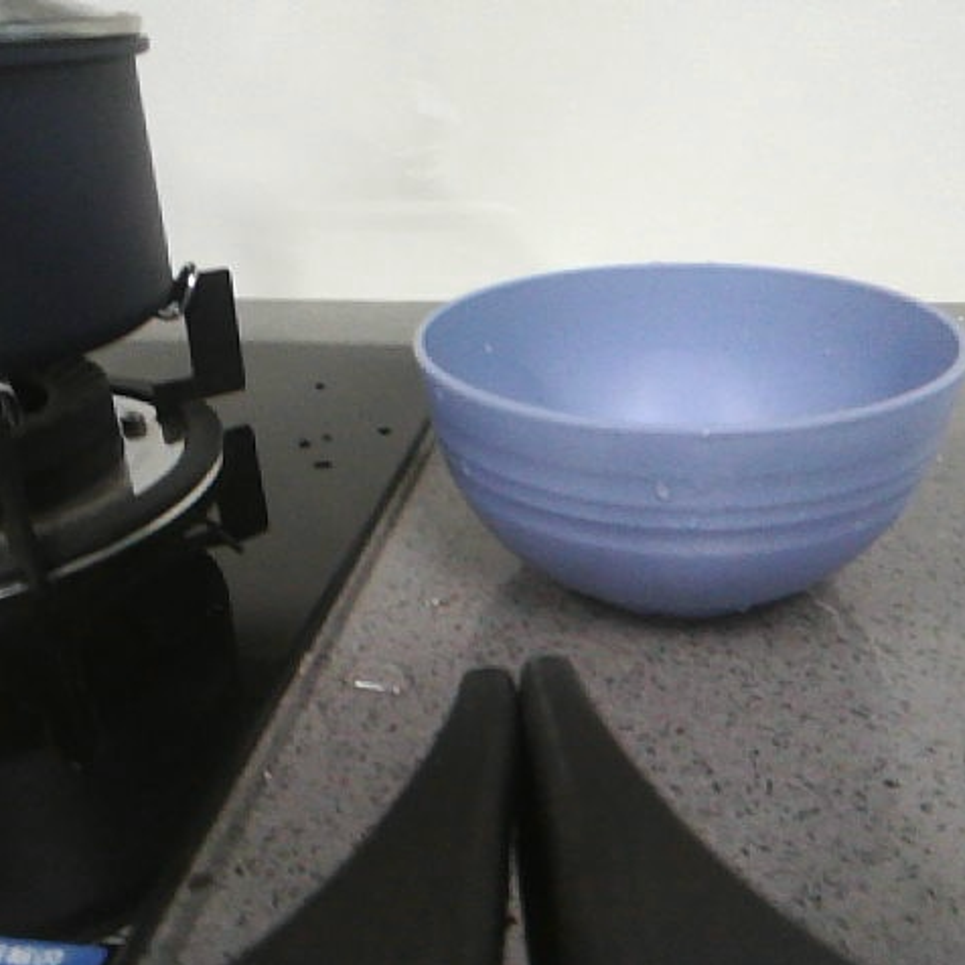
Q1. Set the gripper width for the light blue bowl: how wide is it?
A1. 12.2 cm

Q2. Which of the pot and the light blue bowl is at the front, depth-wise?
A2. The light blue bowl

